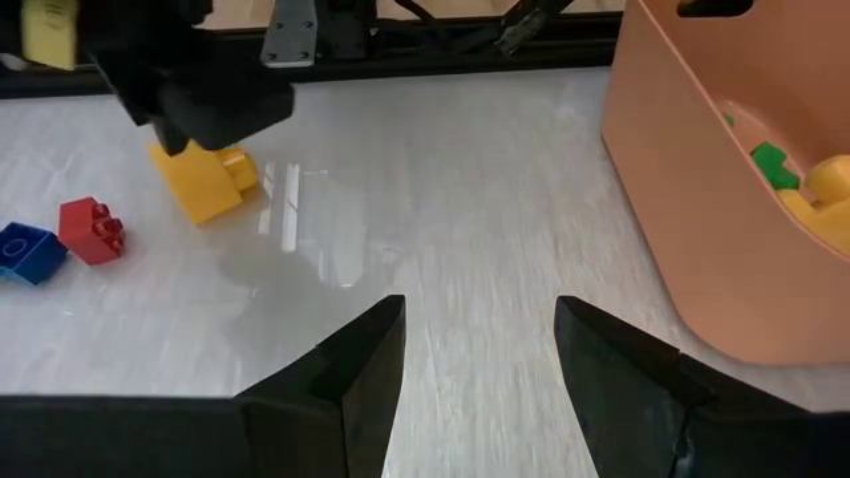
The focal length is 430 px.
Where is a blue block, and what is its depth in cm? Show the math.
Pixel: (27, 252)
Endpoints: (24, 281), (37, 227)
Size in pixels = sqrt((37 - 24)^2 + (281 - 227)^2) = 56 px
Physical size: about 3.7 cm
Depth = focal length * physical size / size in pixels = 430 * 3.7 / 56 = 28.4 cm
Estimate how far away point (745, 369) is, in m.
0.258
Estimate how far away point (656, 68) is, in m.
0.259
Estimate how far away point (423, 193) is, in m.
0.337
